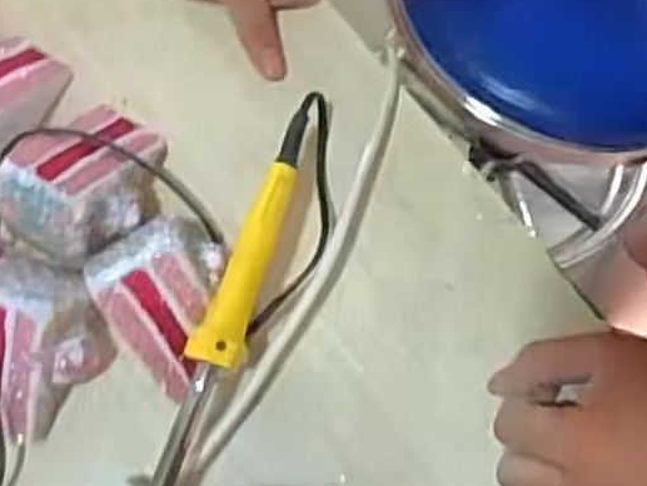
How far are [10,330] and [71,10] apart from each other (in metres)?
0.212

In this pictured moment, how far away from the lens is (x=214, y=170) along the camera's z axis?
53.6cm

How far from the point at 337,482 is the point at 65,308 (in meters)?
0.165

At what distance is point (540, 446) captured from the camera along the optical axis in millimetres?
456

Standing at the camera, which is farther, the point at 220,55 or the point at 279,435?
the point at 220,55

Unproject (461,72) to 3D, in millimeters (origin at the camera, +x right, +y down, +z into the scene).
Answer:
(101, -126, 677)

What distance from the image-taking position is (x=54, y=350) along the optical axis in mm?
474

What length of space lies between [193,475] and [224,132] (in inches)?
7.56

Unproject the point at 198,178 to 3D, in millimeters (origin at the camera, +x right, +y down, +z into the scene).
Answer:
(-72, -37, 535)

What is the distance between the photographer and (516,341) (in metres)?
0.509

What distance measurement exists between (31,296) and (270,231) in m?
0.121

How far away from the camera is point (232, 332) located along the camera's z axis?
0.464m

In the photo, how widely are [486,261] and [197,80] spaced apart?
0.662 ft

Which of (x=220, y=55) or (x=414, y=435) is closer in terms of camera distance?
(x=414, y=435)

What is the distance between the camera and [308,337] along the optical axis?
508mm

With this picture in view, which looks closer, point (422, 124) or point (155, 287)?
point (155, 287)

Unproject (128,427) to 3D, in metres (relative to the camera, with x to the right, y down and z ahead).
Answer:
(-0.104, 0.098, 0.509)

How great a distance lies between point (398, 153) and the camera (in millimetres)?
531

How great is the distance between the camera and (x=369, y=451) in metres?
0.498

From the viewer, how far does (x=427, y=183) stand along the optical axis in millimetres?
530

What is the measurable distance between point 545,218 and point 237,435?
2.479 ft
